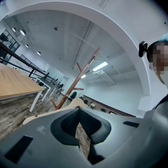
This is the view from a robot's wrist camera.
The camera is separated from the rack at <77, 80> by 0.40 m.
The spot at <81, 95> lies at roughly 5.87 m from the camera.
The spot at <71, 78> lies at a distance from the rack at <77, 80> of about 5.28 m.
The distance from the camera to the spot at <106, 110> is 2.41 m.
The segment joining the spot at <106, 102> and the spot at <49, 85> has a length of 3.06 m.
